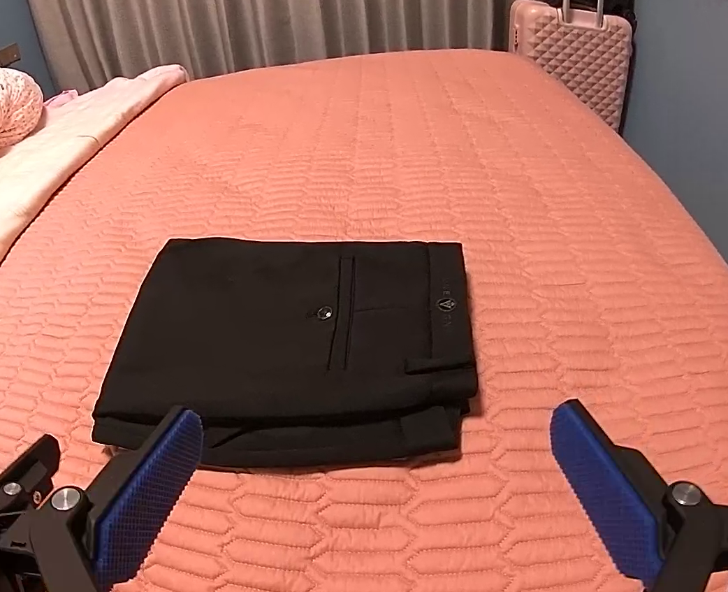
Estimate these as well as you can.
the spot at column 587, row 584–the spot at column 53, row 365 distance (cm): 58.7
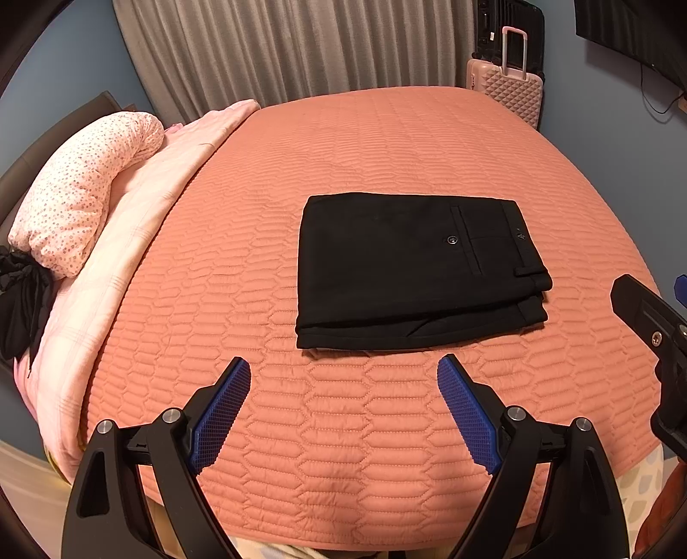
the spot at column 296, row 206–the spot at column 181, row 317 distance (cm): 30.3
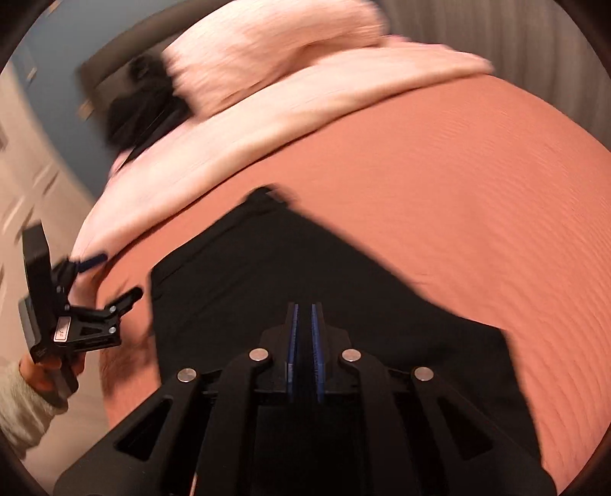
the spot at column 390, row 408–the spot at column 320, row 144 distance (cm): 39.5
